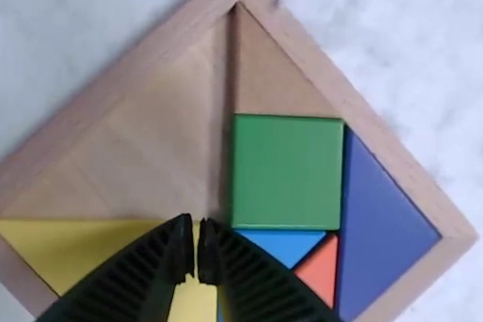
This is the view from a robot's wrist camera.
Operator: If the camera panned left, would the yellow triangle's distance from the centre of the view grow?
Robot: No
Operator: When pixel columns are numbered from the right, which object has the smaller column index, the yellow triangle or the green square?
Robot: The green square
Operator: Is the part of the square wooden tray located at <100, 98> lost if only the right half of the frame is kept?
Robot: Yes
